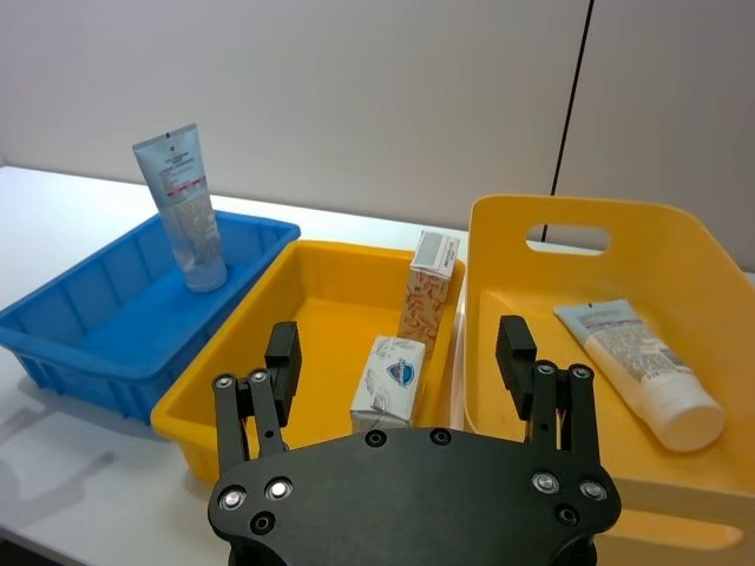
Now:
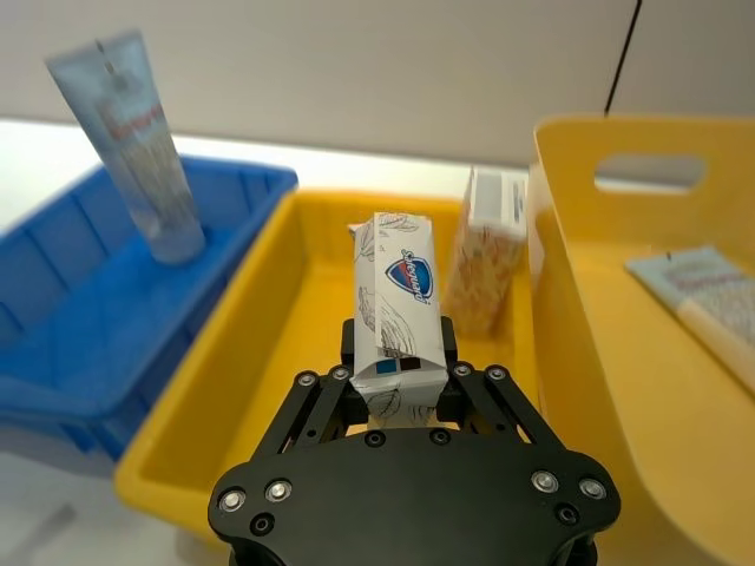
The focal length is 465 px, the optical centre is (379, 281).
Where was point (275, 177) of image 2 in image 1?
[284, 229]
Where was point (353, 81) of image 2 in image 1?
[352, 159]
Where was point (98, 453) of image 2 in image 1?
[135, 418]
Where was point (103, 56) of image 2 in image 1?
[168, 140]
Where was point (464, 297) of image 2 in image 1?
[412, 323]
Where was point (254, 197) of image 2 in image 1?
[266, 243]
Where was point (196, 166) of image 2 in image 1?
[226, 219]
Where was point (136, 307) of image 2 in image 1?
[170, 321]
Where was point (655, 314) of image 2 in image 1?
[570, 347]
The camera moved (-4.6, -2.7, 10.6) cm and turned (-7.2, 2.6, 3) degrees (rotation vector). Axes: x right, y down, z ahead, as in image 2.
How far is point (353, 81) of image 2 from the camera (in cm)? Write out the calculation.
In image 1: (352, 159)
Lens distortion: small
Corrected for the turn = (352, 159) rotated by (7.2, -2.6, -3) degrees = (321, 96)
Disparity in x = 321 - 353 = -32 px
Pixels from centre = 321 - 379 = -58 px
Depth = (focal length × move right - pixels from centre × move ahead) / disparity = (465 × (-4.6) - (-58) × 10.6) / (-32) = (-2139 - (-614.8)) / (-32) = -1524.2 / (-32) = 47.6 cm
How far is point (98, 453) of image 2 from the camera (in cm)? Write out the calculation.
In image 1: (135, 418)
Lens distortion: small
Corrected for the turn = (135, 418) rotated by (7.2, -2.6, -3) degrees = (121, 372)
Disparity in y = 372 - 453 = -81 px
Pixels from centre = 372 - 281 = 91 px
Depth = (focal length × move down - pixels from centre × move ahead) / disparity = (465 × (-2.7) - 91 × 10.6) / (-81) = (-1255.5 - 964.6) / (-81) = -2220.1 / (-81) = 27.4 cm
